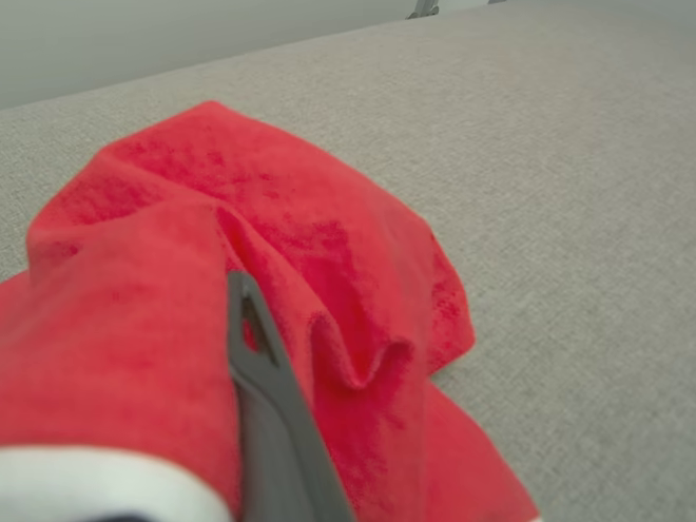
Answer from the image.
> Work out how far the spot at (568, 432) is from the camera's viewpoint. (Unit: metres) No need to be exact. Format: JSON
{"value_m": 0.21}
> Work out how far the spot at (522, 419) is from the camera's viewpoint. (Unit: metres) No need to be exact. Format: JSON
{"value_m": 0.20}
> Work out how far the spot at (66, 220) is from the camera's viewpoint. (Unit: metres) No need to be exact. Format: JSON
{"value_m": 0.11}
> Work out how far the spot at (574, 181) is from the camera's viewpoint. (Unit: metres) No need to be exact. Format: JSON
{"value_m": 0.34}
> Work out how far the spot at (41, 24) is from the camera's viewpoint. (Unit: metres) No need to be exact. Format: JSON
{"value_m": 0.53}
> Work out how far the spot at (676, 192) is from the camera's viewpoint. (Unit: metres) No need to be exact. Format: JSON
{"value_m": 0.37}
